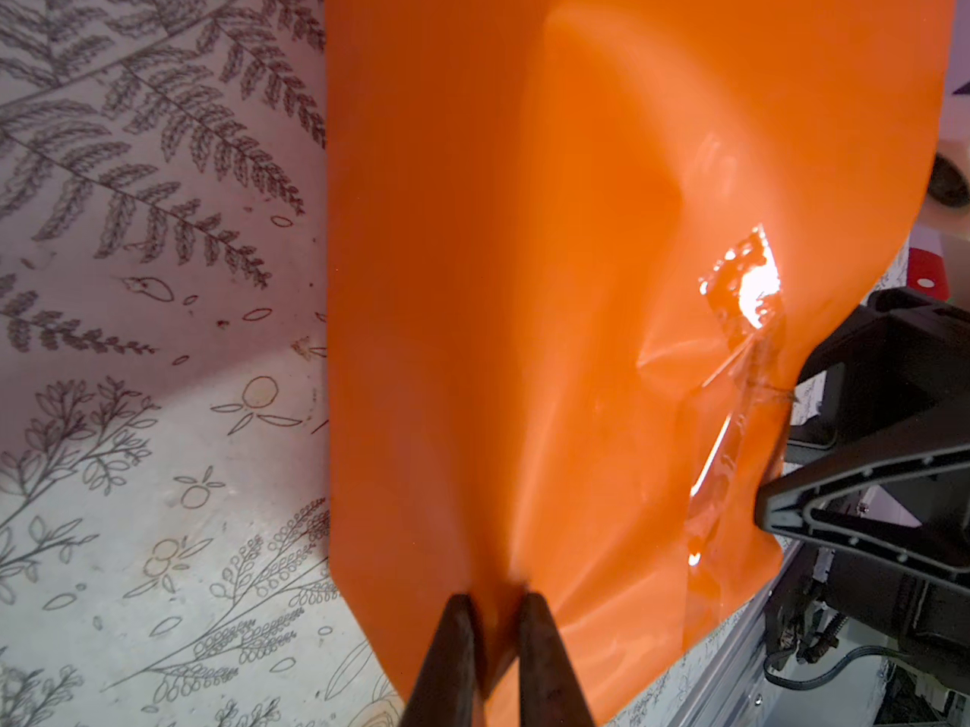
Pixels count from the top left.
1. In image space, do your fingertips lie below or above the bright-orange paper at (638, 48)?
below
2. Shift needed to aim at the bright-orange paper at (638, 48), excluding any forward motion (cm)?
2.1 to the right; 8.9 up
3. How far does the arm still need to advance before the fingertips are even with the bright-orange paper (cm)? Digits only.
2.0
